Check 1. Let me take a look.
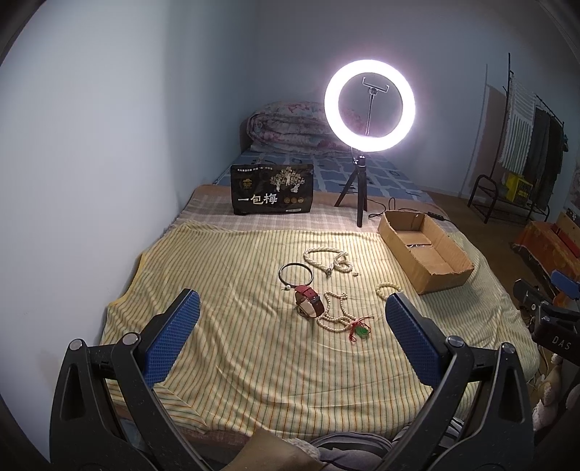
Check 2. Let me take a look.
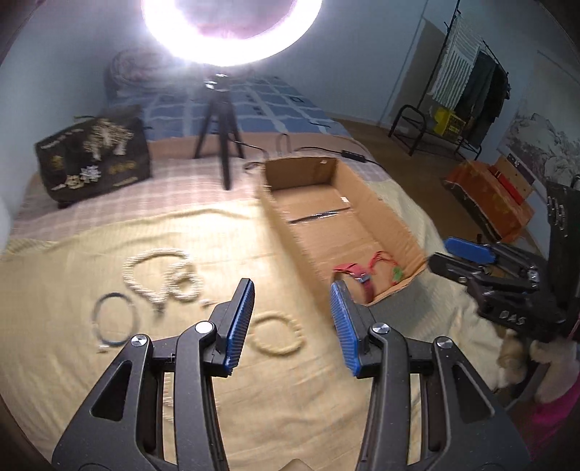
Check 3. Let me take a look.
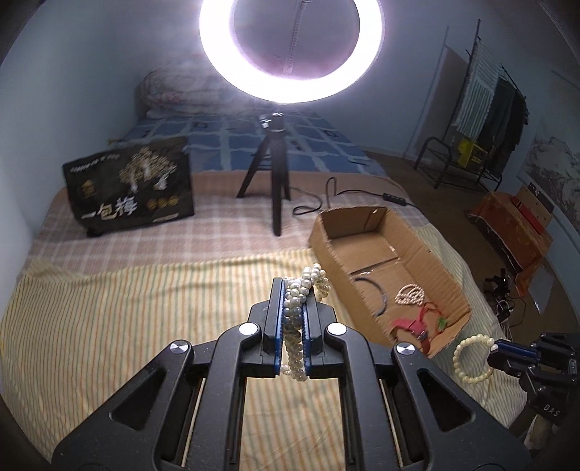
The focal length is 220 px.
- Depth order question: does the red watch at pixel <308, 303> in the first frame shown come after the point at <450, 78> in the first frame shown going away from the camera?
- No
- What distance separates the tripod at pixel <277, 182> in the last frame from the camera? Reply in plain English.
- The distance from the camera to the tripod at pixel <277, 182> in the last frame is 362 millimeters.
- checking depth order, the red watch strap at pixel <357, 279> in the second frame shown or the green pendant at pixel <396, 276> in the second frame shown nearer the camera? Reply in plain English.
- From the camera's viewpoint, the closer of the red watch strap at pixel <357, 279> in the second frame shown and the green pendant at pixel <396, 276> in the second frame shown is the red watch strap.
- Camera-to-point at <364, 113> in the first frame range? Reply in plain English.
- The distance between the camera and the point at <364, 113> in the first frame comes out to 1590 millimeters.
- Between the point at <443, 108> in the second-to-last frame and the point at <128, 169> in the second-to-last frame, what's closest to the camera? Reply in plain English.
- Between the point at <128, 169> in the second-to-last frame and the point at <443, 108> in the second-to-last frame, the nearer to the camera turns out to be the point at <128, 169> in the second-to-last frame.
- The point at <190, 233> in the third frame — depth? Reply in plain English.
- The depth of the point at <190, 233> in the third frame is 350 millimeters.
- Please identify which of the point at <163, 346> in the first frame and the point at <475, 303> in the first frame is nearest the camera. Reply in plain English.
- Comparing the point at <163, 346> in the first frame and the point at <475, 303> in the first frame, the smaller distance from the camera belongs to the point at <163, 346> in the first frame.
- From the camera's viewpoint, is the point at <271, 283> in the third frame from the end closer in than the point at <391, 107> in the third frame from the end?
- Yes
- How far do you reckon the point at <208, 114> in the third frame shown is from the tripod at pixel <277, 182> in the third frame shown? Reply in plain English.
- A straight line from the point at <208, 114> in the third frame shown to the tripod at pixel <277, 182> in the third frame shown would be 796 millimeters long.
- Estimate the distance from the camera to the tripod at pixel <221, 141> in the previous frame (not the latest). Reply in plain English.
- Looking through the camera, the tripod at pixel <221, 141> in the previous frame (not the latest) is about 352 millimeters away.
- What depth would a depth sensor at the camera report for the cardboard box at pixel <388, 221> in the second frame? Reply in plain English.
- Looking through the camera, the cardboard box at pixel <388, 221> in the second frame is about 338 millimeters away.
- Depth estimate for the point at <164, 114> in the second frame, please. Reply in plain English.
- Along the camera's viewing axis, the point at <164, 114> in the second frame is 586 millimeters out.
